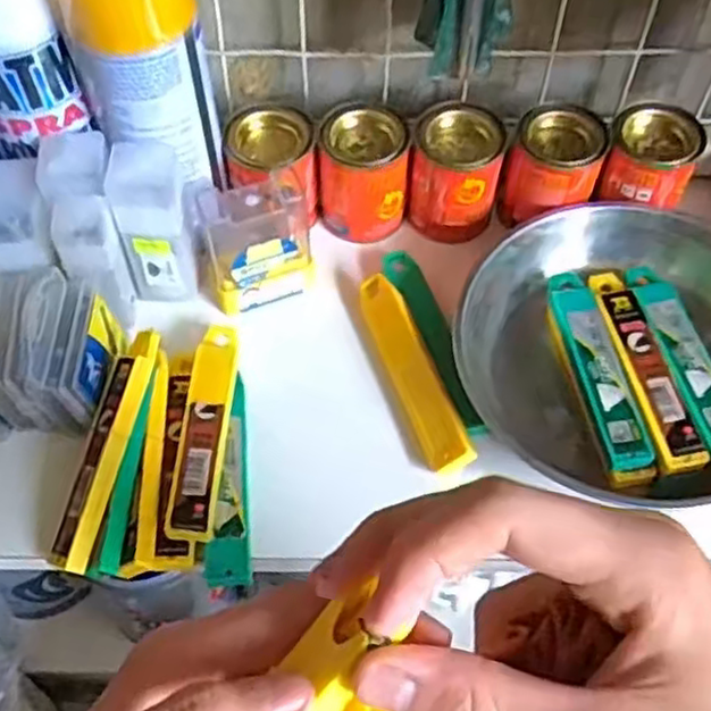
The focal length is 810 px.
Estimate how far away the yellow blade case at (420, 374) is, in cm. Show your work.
Edges: (363, 279), (456, 472)
Physical size: about 12.4 cm
Size in pixels = sqrt((456 - 363)^2 + (472 - 279)^2) = 214 px
Depth = focal length * physical size / size in pixels = 810 * 12.4 / 214 = 46.9 cm
